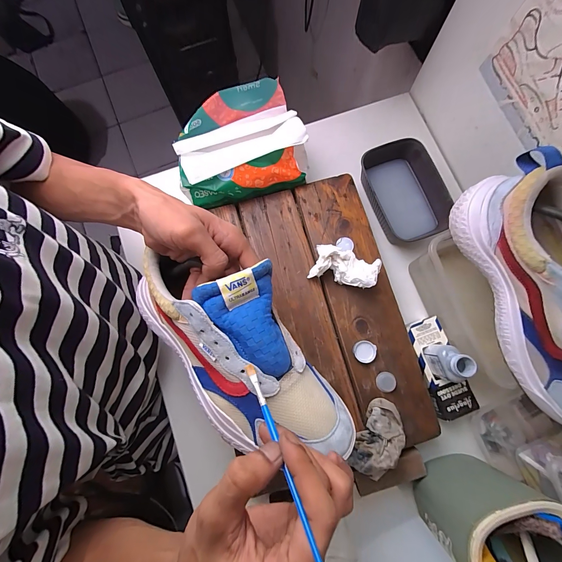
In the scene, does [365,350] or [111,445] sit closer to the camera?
[111,445]

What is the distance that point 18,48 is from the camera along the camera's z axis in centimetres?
153.6

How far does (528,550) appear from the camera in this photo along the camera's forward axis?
293 mm

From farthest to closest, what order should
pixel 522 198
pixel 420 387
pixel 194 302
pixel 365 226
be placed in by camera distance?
pixel 365 226
pixel 420 387
pixel 522 198
pixel 194 302

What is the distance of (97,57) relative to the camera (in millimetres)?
1597

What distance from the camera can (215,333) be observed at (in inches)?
9.79

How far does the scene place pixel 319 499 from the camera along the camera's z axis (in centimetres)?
16.4

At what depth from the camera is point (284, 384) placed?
0.844 feet

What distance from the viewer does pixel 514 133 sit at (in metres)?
0.393

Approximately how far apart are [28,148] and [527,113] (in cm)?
59.0

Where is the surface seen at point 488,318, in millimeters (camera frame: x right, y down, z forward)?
(317, 57, 433)

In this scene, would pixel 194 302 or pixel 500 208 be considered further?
pixel 500 208

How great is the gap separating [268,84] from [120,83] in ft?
5.810

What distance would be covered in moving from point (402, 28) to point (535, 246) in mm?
713

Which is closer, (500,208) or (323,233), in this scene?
(500,208)

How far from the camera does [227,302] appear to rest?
0.243 m

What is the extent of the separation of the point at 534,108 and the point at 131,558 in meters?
0.647

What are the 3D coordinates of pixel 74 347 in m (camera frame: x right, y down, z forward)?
(-0.202, 0.065, 0.277)

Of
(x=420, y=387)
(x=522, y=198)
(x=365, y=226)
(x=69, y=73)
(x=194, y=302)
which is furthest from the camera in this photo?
(x=69, y=73)

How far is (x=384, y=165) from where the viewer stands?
49.4 cm

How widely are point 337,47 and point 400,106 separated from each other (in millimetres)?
607

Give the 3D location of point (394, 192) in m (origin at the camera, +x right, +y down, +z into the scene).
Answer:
(0.202, -0.158, 0.506)

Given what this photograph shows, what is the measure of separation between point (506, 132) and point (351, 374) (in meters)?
0.412
